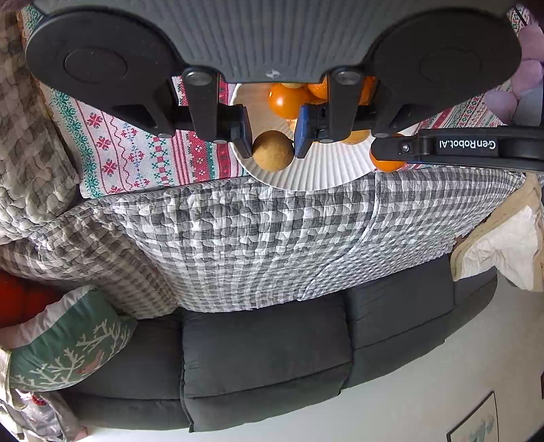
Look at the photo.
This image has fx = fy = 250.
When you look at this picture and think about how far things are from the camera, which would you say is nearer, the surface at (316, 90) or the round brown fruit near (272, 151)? The round brown fruit near (272, 151).
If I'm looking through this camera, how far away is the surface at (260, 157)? 13.7 cm.
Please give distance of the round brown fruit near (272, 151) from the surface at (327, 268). 45.7 cm.
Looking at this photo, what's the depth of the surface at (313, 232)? 37.2 cm.
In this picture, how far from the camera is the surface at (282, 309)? 74.5 cm.
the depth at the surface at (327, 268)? 54.6 cm.
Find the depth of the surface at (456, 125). 31.9 cm.
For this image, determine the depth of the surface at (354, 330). 82.8 cm.
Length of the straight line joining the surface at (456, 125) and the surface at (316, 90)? 30.2 cm.
